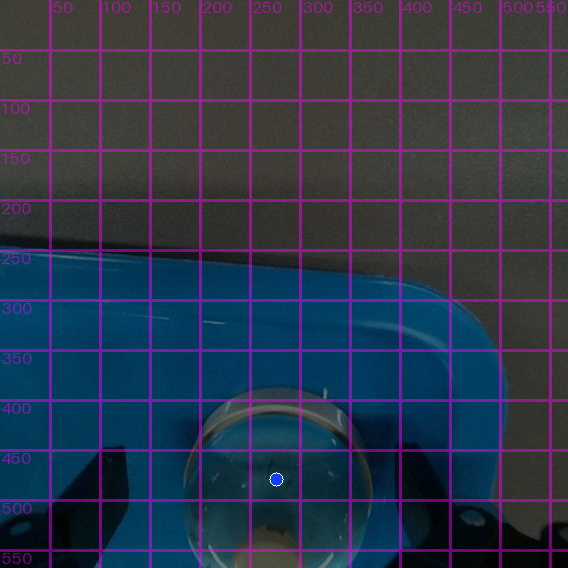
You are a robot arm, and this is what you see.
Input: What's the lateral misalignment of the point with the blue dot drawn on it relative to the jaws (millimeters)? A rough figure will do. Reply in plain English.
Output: Something like 6 mm to the right.
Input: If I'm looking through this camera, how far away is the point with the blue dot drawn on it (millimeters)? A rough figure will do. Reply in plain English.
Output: Depth: 128 mm.
